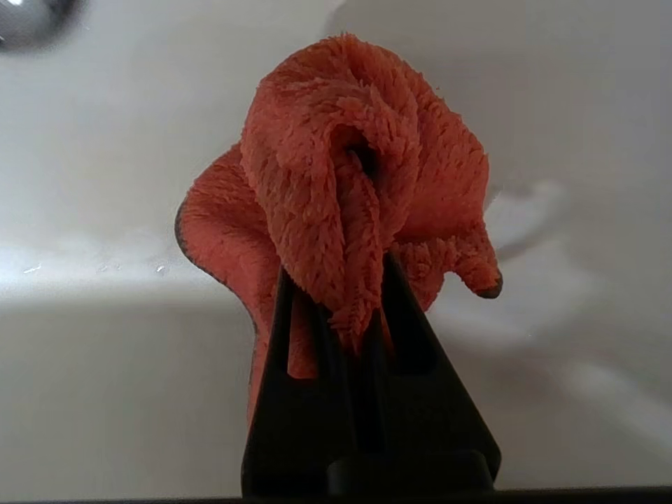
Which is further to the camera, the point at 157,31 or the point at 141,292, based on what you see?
the point at 141,292

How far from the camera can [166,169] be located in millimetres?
196

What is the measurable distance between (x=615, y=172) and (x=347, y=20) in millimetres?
104

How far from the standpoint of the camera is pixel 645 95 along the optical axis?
142 millimetres

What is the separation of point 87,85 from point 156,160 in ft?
0.136

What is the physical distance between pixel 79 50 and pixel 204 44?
54 mm

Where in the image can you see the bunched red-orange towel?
(344,176)

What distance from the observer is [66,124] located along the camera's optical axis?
191mm

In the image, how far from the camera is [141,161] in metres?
0.196

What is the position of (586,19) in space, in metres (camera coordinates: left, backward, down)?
(-0.075, -0.137, -0.069)

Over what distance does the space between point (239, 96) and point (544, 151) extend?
0.380 ft

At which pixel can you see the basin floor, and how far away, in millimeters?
(29, 209), 211 millimeters

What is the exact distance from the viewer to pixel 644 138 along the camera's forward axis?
147mm

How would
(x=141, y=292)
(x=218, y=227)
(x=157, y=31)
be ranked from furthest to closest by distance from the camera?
1. (x=141, y=292)
2. (x=157, y=31)
3. (x=218, y=227)

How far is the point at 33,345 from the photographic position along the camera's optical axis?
0.238m

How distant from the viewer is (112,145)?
19.4cm

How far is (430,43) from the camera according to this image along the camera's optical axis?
0.153m

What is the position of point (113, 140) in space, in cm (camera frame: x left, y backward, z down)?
(10.0, -19.3, -5.0)
